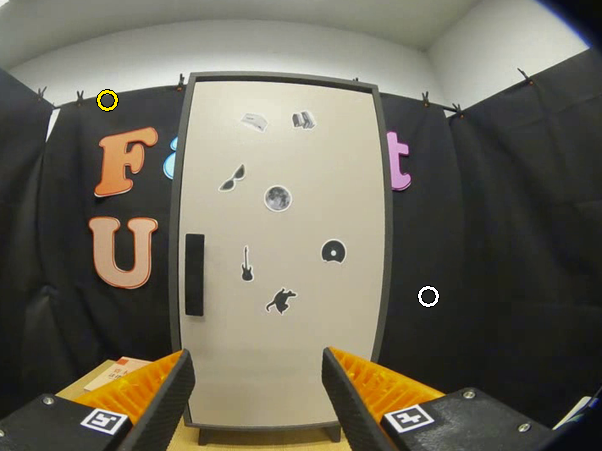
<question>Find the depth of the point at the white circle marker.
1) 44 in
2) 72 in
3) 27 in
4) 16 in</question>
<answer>1</answer>
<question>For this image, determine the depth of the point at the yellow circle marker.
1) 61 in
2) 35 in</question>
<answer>2</answer>
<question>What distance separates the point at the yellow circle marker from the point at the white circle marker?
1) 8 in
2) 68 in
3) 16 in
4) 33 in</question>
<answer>2</answer>
